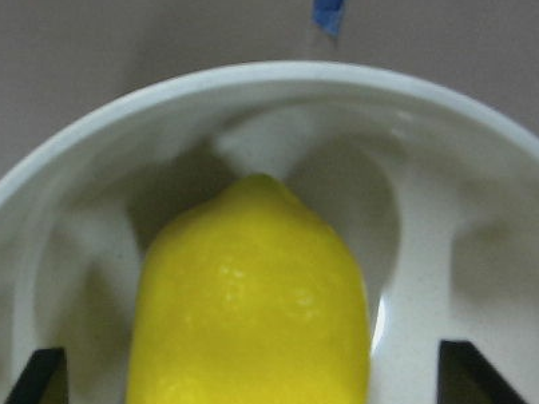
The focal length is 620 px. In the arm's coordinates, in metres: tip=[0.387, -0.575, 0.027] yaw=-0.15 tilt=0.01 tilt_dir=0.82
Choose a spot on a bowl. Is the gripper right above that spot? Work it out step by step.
Bowl: at (480, 238)
Where the gripper would land: (248, 360)
Error right in the image ≈ 0.071 m
Error up in the image ≈ 0.024 m
Image right, in the arm's axes = (cos(yaw), sin(yaw)) = (cos(-0.15), sin(-0.15)) = (0.989, -0.149)
Image up, in the arm's axes = (-sin(yaw), cos(yaw)) = (0.149, 0.989)
Move = error right * image right + error up * image up = 0.071 * (0.989, -0.149) + 0.024 * (0.149, 0.989) = (0.074, 0.013) m
Goal = tip + move = (0.387, -0.575) + (0.074, 0.013) = (0.461, -0.562) m
Distance to move = sqrt(0.074^2 + 0.013^2) = 0.075 m
Lined up (within 0.02 m)? 0.075 >= 0.02, so no
